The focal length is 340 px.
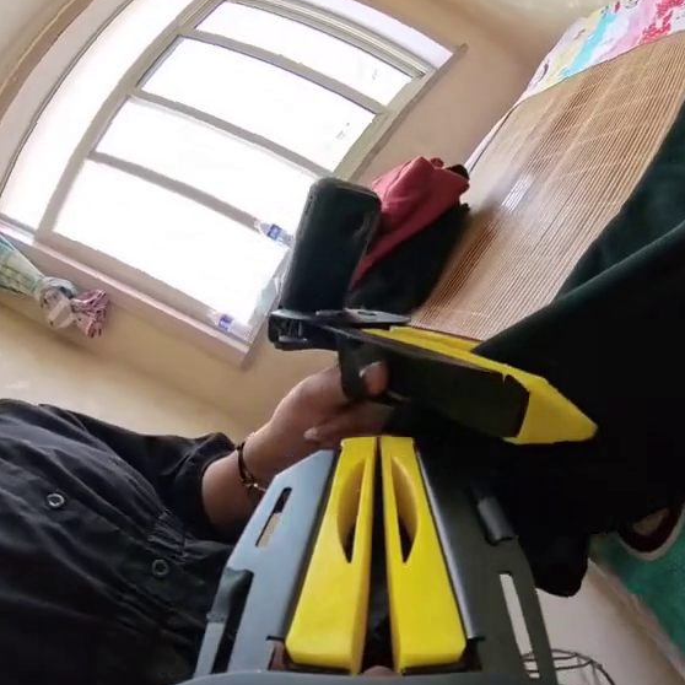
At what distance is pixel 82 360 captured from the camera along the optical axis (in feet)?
4.68

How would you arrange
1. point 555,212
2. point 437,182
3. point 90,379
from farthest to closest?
point 90,379 > point 437,182 > point 555,212

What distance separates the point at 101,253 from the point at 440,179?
1.77 meters

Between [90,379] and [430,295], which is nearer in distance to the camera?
[430,295]

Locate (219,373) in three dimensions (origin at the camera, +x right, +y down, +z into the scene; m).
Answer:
(-0.619, 0.134, 1.682)

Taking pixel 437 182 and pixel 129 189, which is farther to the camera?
pixel 129 189

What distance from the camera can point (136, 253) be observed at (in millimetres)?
1705

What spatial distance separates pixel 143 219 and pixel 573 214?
6.315 ft

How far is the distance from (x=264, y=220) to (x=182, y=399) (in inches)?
38.36

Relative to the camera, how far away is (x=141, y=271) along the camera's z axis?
1693 millimetres

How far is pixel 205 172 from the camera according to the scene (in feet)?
5.53

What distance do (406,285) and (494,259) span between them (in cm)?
20.1

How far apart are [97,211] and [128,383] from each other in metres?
1.03

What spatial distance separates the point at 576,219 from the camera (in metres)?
0.44

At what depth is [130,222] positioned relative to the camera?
1.68m

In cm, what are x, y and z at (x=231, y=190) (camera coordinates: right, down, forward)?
(-56.4, -80.4, 171.2)

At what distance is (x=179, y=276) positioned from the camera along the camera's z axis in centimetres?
174.3

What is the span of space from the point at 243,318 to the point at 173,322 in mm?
357

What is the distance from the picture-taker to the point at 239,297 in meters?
1.77

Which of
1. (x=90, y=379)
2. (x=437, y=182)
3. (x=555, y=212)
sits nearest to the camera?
(x=555, y=212)

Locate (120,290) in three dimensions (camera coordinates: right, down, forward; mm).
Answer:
(-1079, -320, 1545)

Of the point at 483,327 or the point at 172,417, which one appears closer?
the point at 483,327

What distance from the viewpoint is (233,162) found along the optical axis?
5.553 ft
